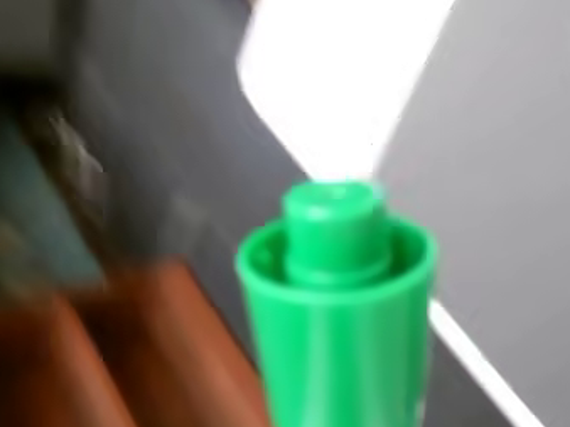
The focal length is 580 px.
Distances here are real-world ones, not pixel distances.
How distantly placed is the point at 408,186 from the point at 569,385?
13.3 cm

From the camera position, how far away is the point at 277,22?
0.397 metres

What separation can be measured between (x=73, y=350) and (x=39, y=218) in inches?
36.40

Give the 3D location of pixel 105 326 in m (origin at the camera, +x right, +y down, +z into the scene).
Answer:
(-0.652, 0.417, 2.261)

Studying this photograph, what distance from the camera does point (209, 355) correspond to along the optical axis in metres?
2.071

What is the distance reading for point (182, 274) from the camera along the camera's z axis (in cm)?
219.2

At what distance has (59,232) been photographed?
106.95 inches

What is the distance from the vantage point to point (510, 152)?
270 mm

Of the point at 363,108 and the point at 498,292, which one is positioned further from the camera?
the point at 363,108

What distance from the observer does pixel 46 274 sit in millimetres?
2560

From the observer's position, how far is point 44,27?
2.617 meters

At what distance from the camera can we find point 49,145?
3.029m

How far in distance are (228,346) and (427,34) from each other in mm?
1853

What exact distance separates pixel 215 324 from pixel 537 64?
1923mm

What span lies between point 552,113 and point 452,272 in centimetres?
10.0

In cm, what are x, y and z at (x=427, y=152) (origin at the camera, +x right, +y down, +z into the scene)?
(7.7, -3.3, 31.1)

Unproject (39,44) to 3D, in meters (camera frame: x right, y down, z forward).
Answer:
(-1.013, -0.703, 2.662)

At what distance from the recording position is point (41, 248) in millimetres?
2630

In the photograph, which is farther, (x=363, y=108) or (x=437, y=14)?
(x=363, y=108)

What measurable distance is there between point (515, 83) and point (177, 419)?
2.145m
